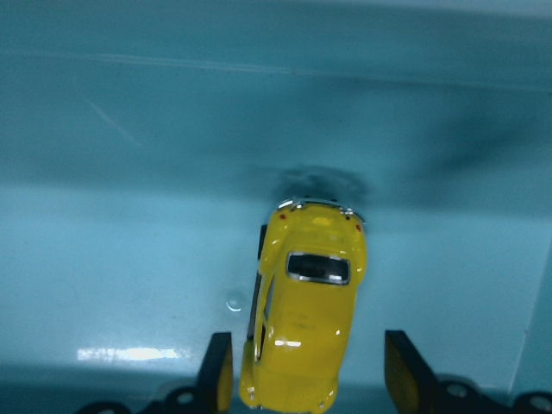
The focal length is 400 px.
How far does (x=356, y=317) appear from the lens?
205mm

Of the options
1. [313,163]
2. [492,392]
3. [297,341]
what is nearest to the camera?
[297,341]

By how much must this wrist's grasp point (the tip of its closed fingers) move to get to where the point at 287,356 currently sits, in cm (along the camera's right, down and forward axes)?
(-0.8, 0.4, 0.6)

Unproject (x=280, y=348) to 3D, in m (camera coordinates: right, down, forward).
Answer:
(0.001, 0.058, 0.165)

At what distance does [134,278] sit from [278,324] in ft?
0.263

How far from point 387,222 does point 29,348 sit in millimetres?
194

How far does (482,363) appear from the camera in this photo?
0.687ft

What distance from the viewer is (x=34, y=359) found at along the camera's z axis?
20.9 centimetres

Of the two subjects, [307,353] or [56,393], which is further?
[56,393]

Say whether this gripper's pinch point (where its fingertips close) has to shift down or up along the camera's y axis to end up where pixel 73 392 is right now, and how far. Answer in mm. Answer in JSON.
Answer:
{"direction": "down", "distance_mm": 42}

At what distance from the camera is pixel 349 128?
18.1 cm

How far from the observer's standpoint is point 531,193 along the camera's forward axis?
18.7 centimetres

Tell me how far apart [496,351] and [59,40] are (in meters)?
0.256

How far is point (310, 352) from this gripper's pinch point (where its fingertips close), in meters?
0.006

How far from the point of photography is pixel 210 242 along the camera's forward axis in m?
0.194

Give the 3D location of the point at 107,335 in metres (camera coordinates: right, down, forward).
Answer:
(-0.088, 0.066, 0.206)

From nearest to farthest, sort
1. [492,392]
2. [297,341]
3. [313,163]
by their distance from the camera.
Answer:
[297,341] → [313,163] → [492,392]

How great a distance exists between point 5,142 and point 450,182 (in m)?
0.205

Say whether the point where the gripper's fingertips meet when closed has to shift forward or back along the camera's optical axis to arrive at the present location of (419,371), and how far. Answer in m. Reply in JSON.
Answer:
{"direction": "back", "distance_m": 0.040}

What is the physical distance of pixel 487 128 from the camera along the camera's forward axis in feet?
0.592

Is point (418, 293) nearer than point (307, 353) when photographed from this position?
No

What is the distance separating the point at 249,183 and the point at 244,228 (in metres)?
0.023

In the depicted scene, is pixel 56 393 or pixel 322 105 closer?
pixel 322 105

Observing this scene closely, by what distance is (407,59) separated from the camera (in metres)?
0.174

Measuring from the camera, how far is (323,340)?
0.539 ft

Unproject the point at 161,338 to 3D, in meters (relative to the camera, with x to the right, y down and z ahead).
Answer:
(-0.060, 0.068, 0.207)

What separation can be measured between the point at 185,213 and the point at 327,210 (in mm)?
68
